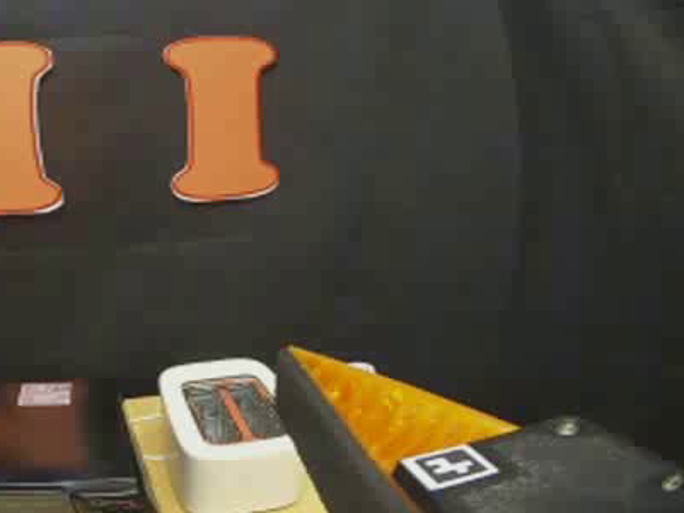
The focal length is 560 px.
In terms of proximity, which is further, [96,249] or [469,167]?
[469,167]

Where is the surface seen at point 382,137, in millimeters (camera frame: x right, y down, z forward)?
(72, -215, 894)

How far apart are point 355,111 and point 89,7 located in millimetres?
447

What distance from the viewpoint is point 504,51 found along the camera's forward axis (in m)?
0.97

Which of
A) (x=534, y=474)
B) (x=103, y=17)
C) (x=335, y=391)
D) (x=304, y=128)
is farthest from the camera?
(x=304, y=128)

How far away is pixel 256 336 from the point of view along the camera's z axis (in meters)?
0.88

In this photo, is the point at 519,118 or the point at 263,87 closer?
the point at 263,87

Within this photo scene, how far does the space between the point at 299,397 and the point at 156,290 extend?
701mm

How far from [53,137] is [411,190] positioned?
57.6cm

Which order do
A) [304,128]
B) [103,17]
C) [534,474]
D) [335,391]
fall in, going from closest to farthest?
[534,474]
[335,391]
[103,17]
[304,128]

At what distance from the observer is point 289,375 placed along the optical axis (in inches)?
5.89

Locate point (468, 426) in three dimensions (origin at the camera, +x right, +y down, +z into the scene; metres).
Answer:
(0.030, 0.042, 0.116)

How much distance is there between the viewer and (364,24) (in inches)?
33.12

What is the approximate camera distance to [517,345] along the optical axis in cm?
104.7

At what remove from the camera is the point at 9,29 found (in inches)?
23.57

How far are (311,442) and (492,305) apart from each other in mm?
984

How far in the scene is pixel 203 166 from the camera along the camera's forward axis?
2.547 feet

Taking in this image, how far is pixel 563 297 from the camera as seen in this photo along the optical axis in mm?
969

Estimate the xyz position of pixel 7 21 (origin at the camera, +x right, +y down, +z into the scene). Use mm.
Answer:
(-439, -369, 594)

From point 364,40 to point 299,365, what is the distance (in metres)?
0.82

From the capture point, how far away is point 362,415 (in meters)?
0.12

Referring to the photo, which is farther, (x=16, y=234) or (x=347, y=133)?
(x=347, y=133)

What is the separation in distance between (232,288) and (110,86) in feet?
1.28
